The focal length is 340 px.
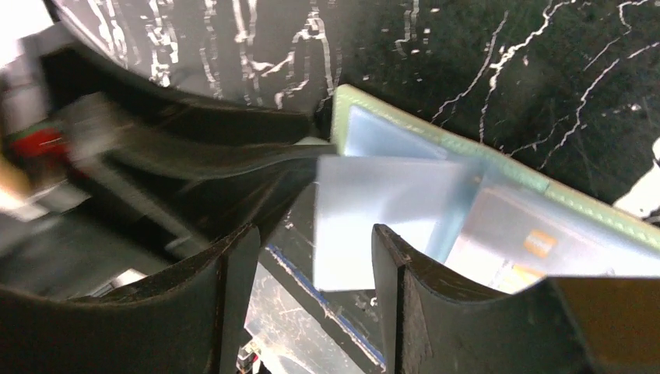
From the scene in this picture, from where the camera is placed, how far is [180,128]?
150 millimetres

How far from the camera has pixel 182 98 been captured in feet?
0.49

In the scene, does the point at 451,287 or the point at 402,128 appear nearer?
the point at 451,287

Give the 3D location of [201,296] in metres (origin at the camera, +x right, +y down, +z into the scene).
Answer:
(-0.030, 0.025, 0.079)

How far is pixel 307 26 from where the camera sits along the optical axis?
0.547 feet

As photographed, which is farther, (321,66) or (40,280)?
(321,66)

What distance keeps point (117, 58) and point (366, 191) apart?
0.39 metres

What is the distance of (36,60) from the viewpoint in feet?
0.36

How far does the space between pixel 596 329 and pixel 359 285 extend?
14.9cm

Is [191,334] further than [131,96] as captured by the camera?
No

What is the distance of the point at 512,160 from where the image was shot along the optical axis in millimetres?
129

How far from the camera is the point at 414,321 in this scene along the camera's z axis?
0.07 m

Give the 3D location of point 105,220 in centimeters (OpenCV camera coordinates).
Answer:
(-7.3, 1.0, 10.8)

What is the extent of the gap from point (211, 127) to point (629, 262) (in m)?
0.17

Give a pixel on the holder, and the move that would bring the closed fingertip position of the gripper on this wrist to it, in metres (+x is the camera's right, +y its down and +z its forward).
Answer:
(436, 140), offset (0.054, -0.039, -0.004)

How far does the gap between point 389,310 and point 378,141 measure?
0.09 m

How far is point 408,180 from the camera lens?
0.14 metres

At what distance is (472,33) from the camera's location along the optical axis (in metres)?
0.12
